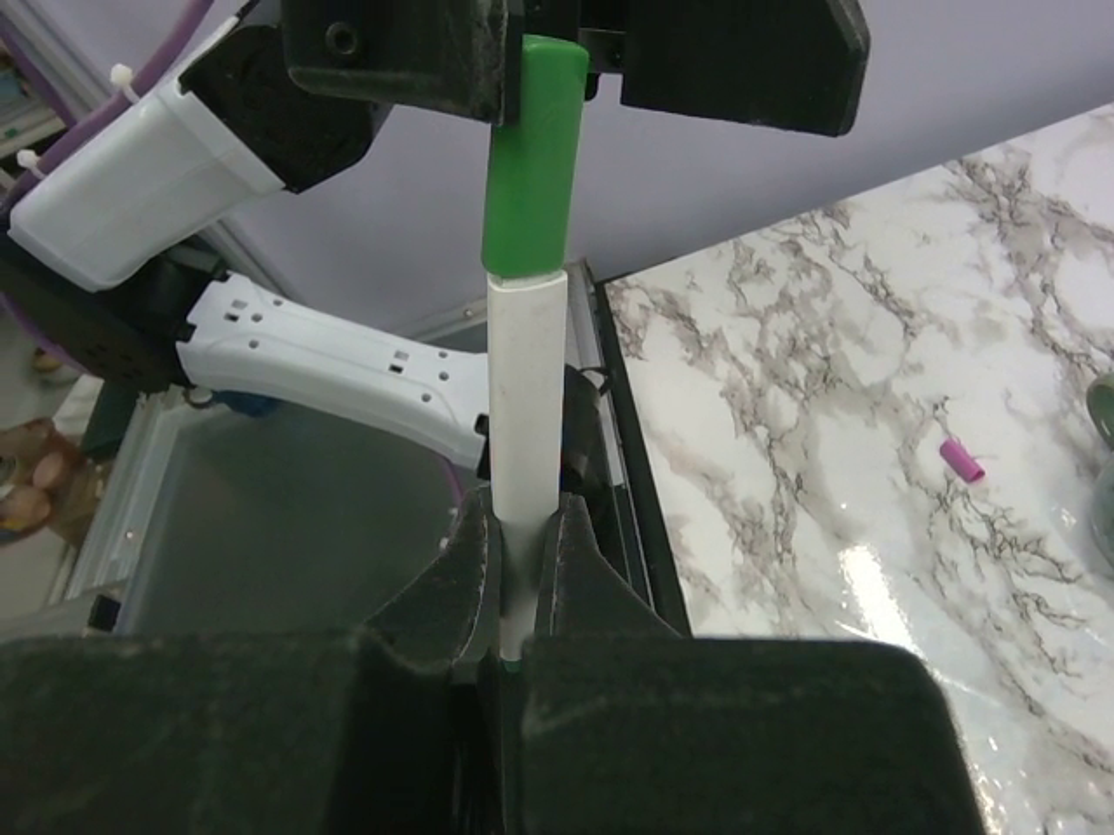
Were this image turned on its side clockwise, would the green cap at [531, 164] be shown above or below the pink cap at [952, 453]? above
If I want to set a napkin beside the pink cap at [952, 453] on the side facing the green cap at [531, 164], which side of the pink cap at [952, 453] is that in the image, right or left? left
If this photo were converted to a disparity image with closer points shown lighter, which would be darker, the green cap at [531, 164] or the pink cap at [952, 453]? the pink cap
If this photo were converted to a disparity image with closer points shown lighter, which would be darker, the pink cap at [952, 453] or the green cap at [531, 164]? the pink cap
